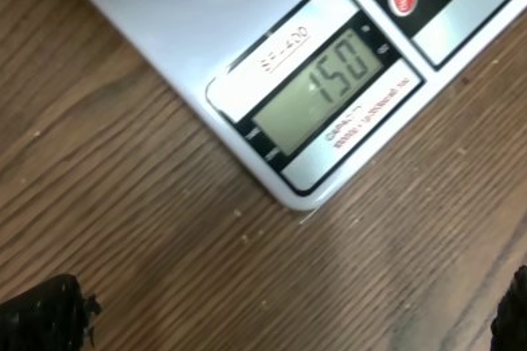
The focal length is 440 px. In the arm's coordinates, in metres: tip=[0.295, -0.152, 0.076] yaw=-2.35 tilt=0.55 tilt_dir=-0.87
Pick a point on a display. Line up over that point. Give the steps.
Display: pixel (326, 85)
Where the gripper would land: (287, 249)
Offset right in the picture ≈ 0.014 m
Offset up in the picture ≈ 0.064 m
Picture right, in the arm's axes = (cos(yaw), sin(yaw)) = (cos(-2.35), sin(-2.35)) = (-0.703, -0.711)
Picture up, in the arm's axes = (-sin(yaw), cos(yaw)) = (0.711, -0.703)
Move = offset right × picture right + offset up × picture up = 0.014 × (-0.703, -0.711) + 0.064 × (0.711, -0.703) = (0.036, -0.055) m
Goal = tip + move = (0.295, -0.152) + (0.036, -0.055) = (0.331, -0.207) m
Distance to move = √(0.036² + (-0.055)²) = 0.066 m
Lined up to begin with (within 0.02 m)? 0.066 ≥ 0.02, so no
